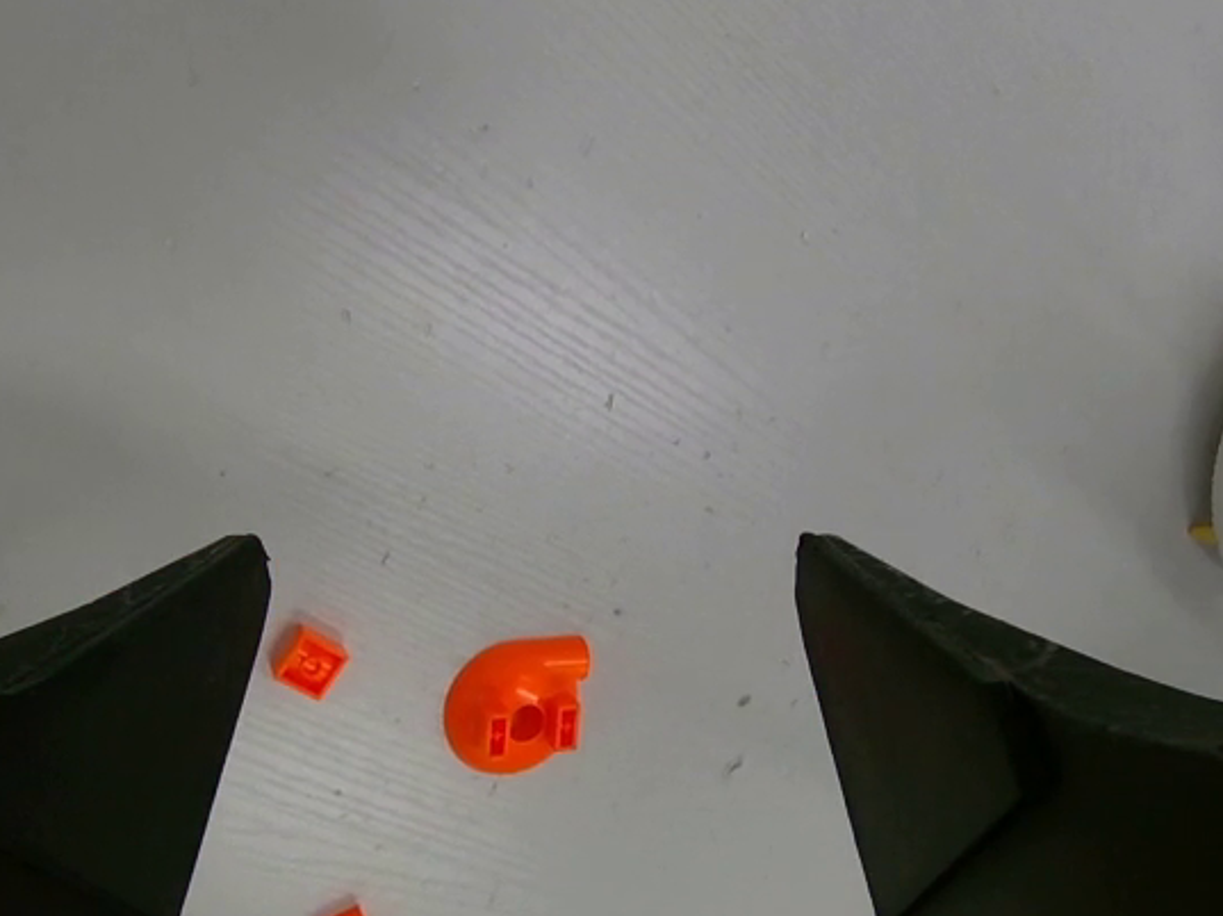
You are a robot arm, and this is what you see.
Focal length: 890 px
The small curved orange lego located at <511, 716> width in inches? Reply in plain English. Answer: I'd say 1.7 in.
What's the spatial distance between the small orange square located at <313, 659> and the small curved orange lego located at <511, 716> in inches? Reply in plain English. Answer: Straight line: 2.5 in.
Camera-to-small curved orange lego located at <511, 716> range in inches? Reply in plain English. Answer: I'd say 11.0 in.
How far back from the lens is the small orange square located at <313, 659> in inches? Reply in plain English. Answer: About 10.2 in from the camera.
